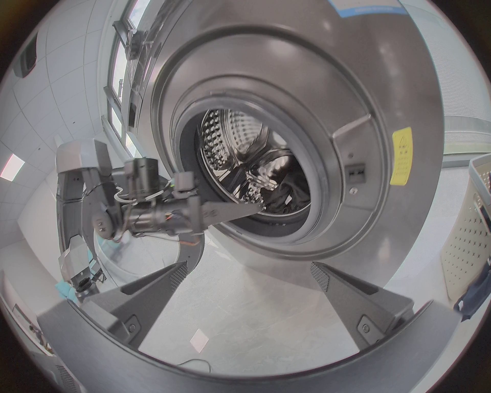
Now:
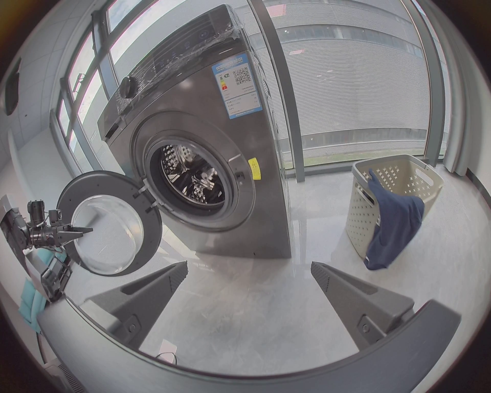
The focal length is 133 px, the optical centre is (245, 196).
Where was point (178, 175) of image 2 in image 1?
[228, 171]
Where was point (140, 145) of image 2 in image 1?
[164, 126]
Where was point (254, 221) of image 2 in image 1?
[349, 257]
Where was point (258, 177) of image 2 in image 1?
[403, 181]
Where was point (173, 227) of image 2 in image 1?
[219, 238]
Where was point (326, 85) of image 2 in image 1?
out of view
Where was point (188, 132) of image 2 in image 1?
[235, 75]
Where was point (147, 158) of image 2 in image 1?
[175, 145]
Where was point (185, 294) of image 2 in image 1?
[225, 316]
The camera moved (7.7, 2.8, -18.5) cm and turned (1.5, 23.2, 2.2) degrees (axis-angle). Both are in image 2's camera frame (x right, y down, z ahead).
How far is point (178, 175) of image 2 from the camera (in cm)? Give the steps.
In image 1: (228, 171)
Lens distortion: too large to triangulate
Depth ≈ 68.5 cm
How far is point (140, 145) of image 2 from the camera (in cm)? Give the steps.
In image 1: (164, 126)
Lens distortion: too large to triangulate
Depth ≈ 33.6 cm
